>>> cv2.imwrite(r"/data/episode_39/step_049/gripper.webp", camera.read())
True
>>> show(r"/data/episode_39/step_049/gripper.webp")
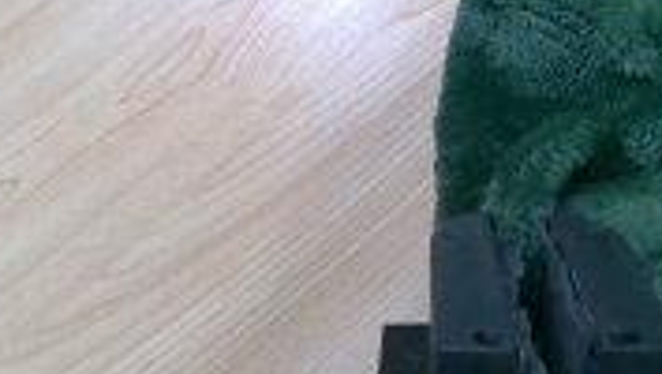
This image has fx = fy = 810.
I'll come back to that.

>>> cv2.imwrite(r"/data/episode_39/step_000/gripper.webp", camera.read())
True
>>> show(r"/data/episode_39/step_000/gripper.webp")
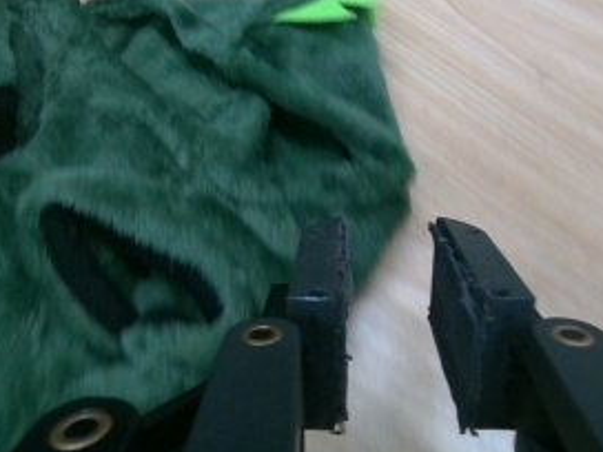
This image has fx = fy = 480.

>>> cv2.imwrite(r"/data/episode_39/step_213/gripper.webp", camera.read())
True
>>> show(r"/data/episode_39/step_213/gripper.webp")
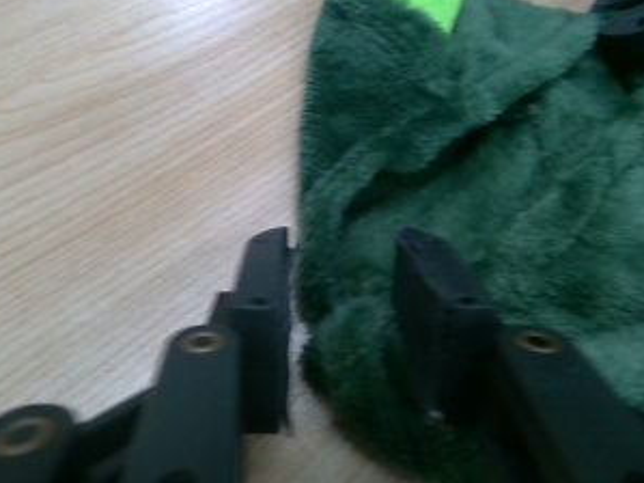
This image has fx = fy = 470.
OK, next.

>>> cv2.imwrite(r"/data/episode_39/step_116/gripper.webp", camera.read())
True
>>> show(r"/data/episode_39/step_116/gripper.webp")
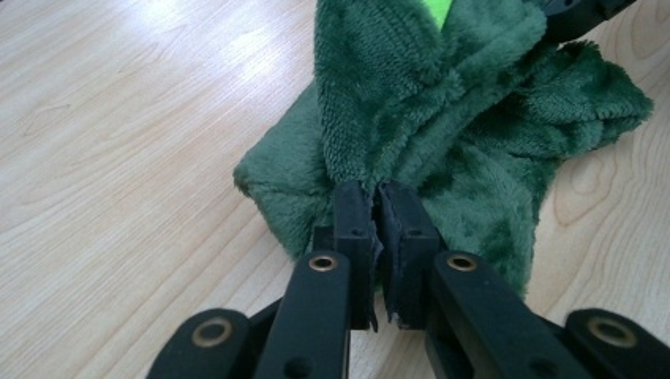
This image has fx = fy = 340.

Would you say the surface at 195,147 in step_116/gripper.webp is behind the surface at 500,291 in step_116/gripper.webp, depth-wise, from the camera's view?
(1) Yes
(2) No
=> (1) Yes
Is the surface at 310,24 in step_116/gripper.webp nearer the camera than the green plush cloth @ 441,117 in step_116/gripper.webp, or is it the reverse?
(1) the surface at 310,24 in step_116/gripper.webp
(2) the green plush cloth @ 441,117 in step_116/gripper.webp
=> (2) the green plush cloth @ 441,117 in step_116/gripper.webp
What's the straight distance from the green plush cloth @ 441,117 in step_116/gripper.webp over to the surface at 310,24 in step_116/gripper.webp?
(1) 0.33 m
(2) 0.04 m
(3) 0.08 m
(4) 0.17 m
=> (4) 0.17 m
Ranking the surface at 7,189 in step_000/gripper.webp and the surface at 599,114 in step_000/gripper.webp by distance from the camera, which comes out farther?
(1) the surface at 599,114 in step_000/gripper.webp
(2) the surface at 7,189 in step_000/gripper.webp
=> (1) the surface at 599,114 in step_000/gripper.webp
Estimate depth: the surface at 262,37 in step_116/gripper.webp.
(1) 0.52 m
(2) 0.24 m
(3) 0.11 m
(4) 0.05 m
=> (2) 0.24 m
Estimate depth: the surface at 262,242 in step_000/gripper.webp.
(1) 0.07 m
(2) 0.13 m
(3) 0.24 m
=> (2) 0.13 m
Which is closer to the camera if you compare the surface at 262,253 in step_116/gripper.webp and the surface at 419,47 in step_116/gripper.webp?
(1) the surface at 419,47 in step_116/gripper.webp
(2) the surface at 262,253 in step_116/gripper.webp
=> (1) the surface at 419,47 in step_116/gripper.webp
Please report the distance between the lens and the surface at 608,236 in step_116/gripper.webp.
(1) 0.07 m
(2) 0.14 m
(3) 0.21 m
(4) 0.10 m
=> (2) 0.14 m
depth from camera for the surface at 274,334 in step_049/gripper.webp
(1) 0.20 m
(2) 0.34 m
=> (1) 0.20 m
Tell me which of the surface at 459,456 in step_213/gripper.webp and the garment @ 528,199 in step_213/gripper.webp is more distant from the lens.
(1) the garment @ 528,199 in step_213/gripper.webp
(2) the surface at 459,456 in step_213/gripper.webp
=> (1) the garment @ 528,199 in step_213/gripper.webp
